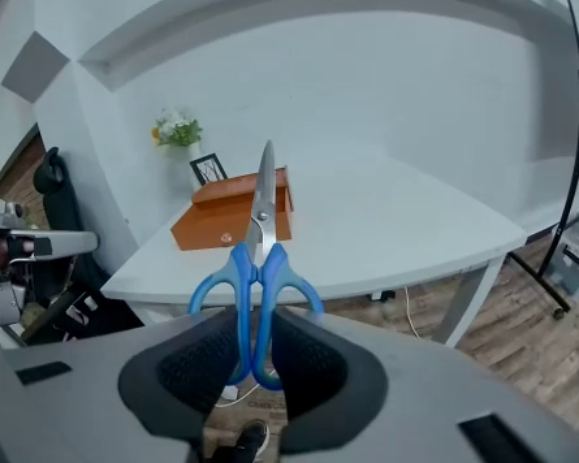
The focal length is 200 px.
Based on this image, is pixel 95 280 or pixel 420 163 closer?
pixel 95 280

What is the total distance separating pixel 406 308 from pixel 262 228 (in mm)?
1238

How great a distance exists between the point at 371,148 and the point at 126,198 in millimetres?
1106

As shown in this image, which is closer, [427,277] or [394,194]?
[427,277]

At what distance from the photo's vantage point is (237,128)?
2.311 feet

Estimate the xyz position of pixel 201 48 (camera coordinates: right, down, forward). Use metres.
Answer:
(-0.321, -0.720, 0.525)

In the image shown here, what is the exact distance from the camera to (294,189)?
609 mm

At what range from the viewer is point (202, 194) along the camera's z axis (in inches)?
18.90

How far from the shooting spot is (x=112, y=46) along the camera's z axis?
1.280 ft

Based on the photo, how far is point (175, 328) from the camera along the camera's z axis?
71 millimetres

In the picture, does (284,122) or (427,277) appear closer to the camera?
(427,277)

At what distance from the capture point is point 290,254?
33.7 cm

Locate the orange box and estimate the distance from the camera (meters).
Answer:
[233,211], 0.497 meters

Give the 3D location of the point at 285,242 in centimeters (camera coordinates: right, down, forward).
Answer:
(-0.7, 2.1, 36.8)

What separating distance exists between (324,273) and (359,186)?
1.138 ft

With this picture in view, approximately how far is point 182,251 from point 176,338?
380 millimetres

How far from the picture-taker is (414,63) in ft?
1.934

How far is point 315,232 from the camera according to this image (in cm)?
38.3
